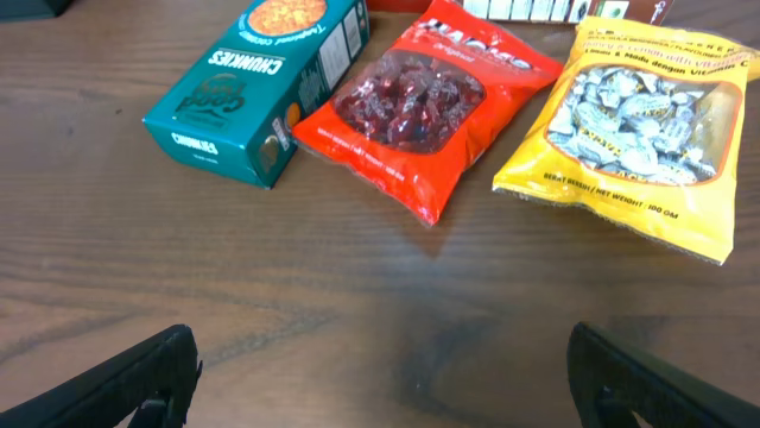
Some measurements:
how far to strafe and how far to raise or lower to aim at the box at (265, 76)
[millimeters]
Left by 69 mm and up by 49 mm.
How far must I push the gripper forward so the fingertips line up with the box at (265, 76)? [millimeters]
Approx. 175 mm.
